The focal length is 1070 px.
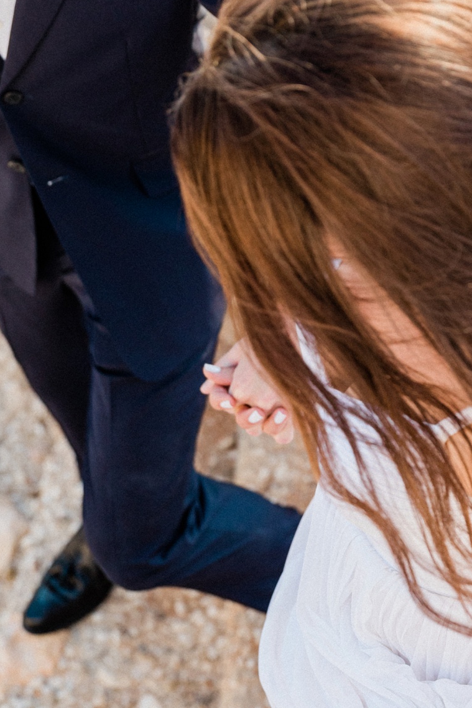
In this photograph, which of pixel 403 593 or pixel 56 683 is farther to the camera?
pixel 56 683

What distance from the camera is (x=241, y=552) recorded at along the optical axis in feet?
7.83

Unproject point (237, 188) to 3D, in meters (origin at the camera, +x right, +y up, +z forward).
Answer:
(0.00, 0.19, 1.23)

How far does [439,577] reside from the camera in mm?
1525

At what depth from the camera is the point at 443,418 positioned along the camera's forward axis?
1.33 metres

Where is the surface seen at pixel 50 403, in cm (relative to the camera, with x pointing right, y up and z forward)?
(-45, -12, 257)

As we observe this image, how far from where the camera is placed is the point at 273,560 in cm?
243

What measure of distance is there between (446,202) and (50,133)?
3.65ft

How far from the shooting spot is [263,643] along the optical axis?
6.21ft

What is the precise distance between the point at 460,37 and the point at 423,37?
52 mm

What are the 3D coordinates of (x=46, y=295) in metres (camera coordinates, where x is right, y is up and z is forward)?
(-0.42, 0.13, 2.37)

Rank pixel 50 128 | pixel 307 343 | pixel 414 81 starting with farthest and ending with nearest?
pixel 50 128 → pixel 307 343 → pixel 414 81

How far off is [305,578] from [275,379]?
0.62m

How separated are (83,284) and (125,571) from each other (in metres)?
0.63

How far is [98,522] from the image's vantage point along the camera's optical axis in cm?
229

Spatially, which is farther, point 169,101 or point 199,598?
point 199,598

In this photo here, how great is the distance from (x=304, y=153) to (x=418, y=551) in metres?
0.69

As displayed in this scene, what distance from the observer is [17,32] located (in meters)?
1.91

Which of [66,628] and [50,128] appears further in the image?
[66,628]

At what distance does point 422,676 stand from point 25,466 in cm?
186

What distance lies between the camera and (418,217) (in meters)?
1.17

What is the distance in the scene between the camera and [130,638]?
2.75 m

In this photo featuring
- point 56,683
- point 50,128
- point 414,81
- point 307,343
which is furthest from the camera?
point 56,683
